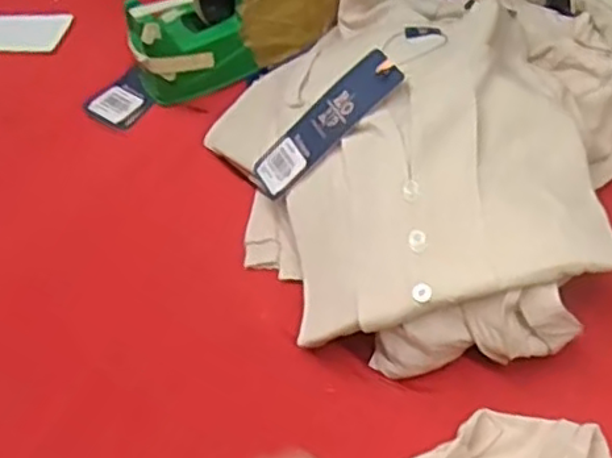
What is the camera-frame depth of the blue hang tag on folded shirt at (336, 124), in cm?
53.5
